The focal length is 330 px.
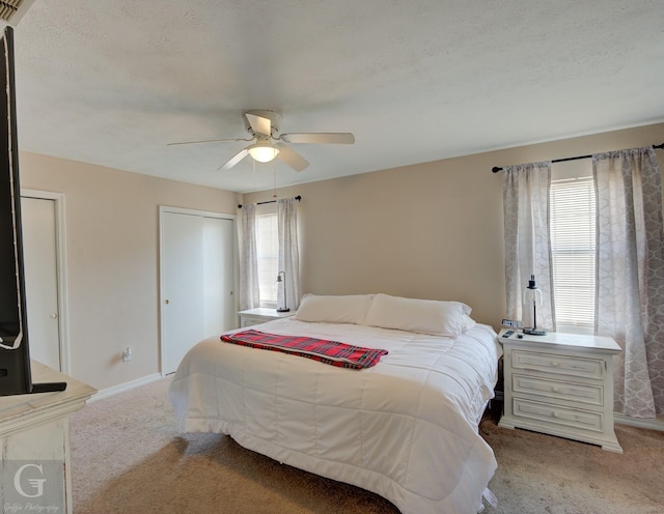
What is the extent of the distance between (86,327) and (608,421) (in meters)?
4.68

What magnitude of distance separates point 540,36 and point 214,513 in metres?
3.03

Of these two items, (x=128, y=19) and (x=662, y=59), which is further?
(x=662, y=59)

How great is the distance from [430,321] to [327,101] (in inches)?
78.1

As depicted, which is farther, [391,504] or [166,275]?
[166,275]

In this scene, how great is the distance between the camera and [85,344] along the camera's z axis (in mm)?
3400

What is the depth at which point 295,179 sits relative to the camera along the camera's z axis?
4441 mm

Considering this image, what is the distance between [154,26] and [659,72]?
2.75 meters

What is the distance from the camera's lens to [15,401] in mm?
848

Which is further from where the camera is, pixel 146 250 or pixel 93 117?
pixel 146 250

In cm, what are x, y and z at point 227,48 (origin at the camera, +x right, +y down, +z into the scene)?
(-51, -103, 164)

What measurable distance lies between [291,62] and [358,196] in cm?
243

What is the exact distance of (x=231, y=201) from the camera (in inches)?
200

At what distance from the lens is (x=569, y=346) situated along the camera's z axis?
2.55 m

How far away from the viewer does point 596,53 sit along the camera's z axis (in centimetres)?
175

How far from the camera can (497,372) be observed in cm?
302

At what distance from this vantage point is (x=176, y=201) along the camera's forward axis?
14.1 feet

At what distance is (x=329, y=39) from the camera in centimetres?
160

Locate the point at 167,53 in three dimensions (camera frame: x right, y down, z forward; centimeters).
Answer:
(-82, -102, 166)

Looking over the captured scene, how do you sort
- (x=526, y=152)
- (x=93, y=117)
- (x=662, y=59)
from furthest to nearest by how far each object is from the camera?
(x=526, y=152), (x=93, y=117), (x=662, y=59)

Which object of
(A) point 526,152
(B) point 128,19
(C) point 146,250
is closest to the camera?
(B) point 128,19

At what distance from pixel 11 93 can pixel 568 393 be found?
346cm

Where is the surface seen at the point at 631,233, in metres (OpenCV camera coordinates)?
(2.42, -0.19, 2.69)
